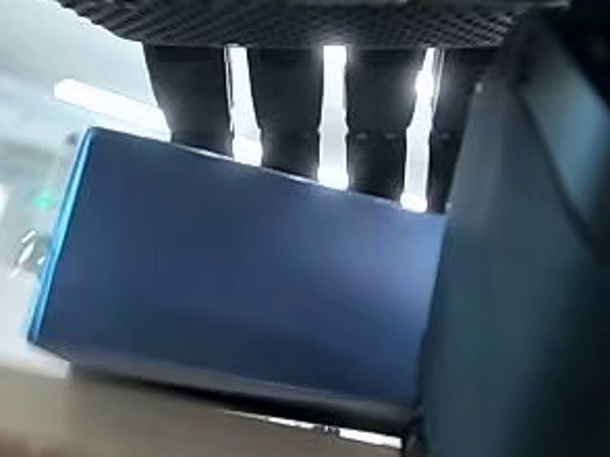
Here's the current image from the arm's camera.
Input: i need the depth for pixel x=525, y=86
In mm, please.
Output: 57
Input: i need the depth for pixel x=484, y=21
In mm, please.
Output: 75
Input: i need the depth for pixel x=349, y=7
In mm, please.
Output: 74
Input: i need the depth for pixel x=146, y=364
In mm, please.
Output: 109
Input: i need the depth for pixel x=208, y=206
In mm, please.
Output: 110
